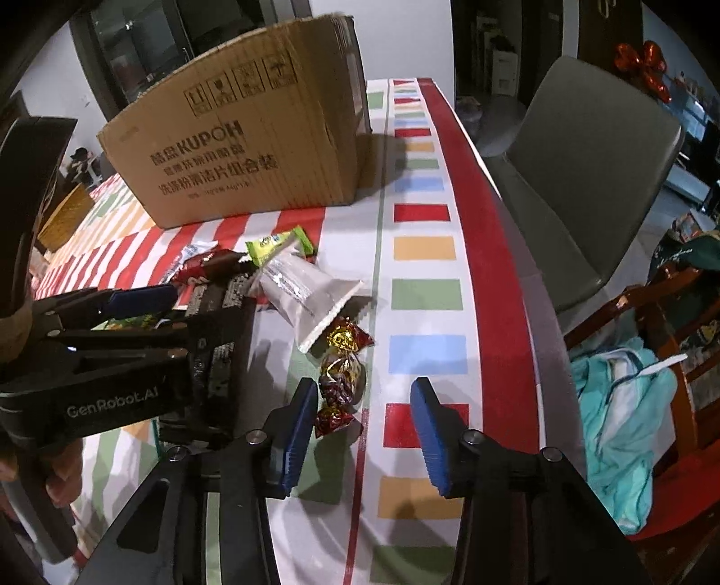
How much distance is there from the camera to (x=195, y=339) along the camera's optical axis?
104 mm

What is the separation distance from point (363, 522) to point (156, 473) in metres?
0.094

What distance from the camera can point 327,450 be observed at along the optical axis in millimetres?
124

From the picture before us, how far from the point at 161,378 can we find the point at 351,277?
125 millimetres

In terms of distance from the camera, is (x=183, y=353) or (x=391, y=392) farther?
(x=391, y=392)

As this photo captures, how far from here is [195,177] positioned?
0.605 ft

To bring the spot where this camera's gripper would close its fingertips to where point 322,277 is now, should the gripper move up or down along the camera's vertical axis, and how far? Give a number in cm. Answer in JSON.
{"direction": "up", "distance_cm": 5.4}

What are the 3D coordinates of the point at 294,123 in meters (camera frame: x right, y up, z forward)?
(-0.044, 0.118, 0.143)

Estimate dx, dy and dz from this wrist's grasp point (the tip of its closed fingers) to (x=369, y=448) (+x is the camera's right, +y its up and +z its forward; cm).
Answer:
(0.2, -3.0, -0.8)

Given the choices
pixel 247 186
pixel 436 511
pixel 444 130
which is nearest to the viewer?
pixel 436 511

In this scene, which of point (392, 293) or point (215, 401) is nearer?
point (215, 401)

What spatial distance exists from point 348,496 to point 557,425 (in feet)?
0.366

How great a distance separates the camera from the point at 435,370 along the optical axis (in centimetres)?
13.7

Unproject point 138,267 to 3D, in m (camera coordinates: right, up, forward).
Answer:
(-0.248, 0.047, 0.229)

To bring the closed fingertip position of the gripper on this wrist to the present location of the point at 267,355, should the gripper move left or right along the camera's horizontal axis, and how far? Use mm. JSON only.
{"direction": "left", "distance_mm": 58}

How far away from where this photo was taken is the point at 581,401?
27.4 centimetres

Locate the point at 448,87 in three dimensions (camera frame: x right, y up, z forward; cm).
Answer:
(39.9, 105.1, 94.8)

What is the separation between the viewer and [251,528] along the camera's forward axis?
43 millimetres

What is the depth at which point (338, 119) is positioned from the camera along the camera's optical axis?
0.493 feet

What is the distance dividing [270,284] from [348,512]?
12.6cm

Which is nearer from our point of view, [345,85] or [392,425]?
[392,425]

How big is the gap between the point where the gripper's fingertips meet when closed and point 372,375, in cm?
1.2

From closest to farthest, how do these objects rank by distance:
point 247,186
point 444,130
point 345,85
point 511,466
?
point 511,466 → point 345,85 → point 247,186 → point 444,130

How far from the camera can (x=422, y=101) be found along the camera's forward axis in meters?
0.331

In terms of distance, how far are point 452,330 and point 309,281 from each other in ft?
0.268

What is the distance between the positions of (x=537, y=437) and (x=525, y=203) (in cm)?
59.2

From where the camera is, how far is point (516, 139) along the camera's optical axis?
531 millimetres
